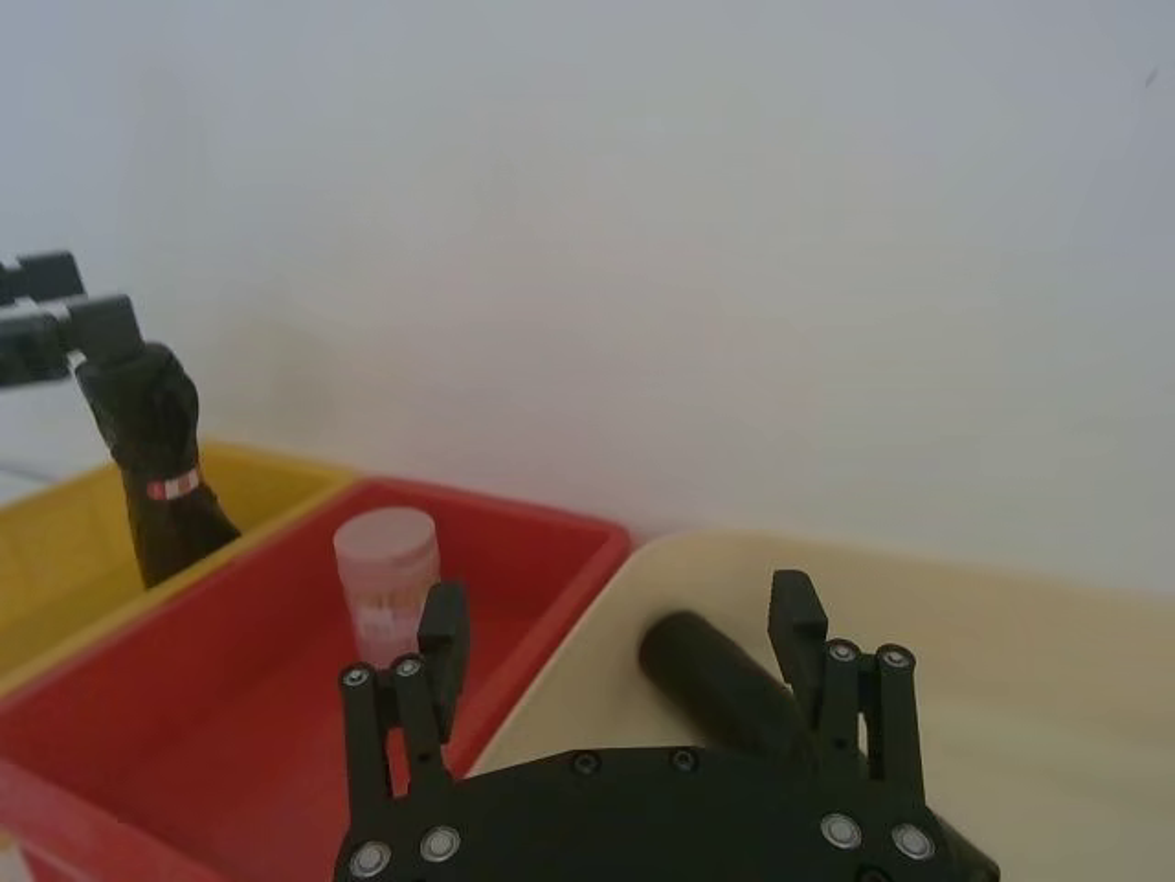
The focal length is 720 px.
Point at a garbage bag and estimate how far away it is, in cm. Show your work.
Pixel: (707, 666)
Endpoints: (696, 727), (755, 661)
Size in the image = √((755 - 696)² + (727 - 661)²) = 89 px
Real size ≈ 3.9 cm
Depth = focal length × real size / size in the image = 720 × 3.9 / 89 = 31.6 cm
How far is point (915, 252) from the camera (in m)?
0.29
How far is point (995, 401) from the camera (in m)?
0.30
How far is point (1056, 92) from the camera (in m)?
0.25
